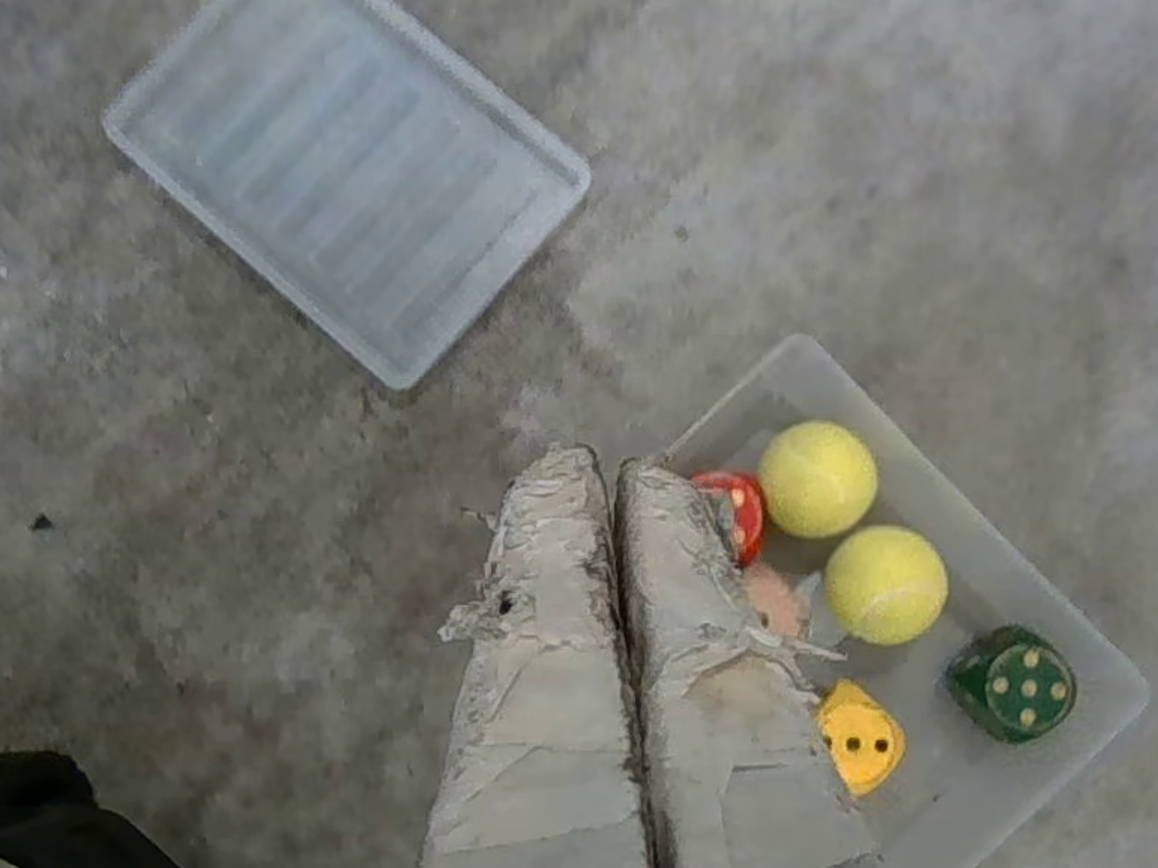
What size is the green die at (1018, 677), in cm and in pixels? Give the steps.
True size ≈ 5.6 cm
Opposite edges: (975, 721), (1050, 646)
Size in pixels = √((1050 - 975)² + (721 - 646)²) = 106 px
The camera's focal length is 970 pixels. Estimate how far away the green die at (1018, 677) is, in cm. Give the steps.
Depth = focal length · true size / size in pixels = 970 · 5.6 / 106 = 51.2 cm
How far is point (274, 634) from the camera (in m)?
0.589
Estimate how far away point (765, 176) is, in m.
0.589
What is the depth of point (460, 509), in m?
0.587
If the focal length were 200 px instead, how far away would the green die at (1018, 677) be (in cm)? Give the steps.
Depth = focal length · true size / size in pixels = 200 · 5.6 / 106 = 10.6 cm
